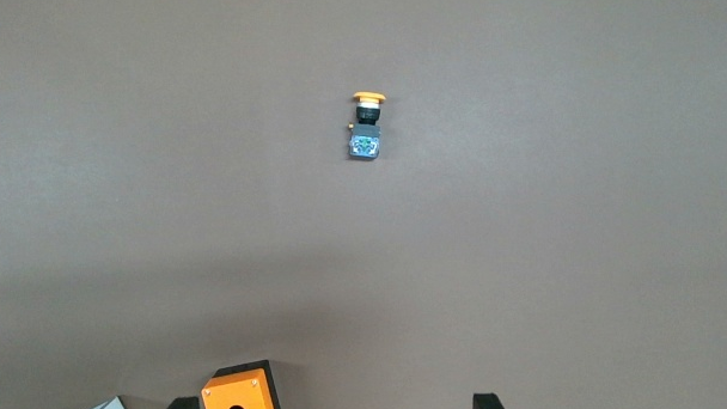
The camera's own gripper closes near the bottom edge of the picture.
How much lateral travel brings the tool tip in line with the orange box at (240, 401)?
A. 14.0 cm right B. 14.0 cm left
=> B.
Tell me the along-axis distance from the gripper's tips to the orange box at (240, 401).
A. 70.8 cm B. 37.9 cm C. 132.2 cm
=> B.
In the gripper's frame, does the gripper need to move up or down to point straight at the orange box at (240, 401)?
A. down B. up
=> A.
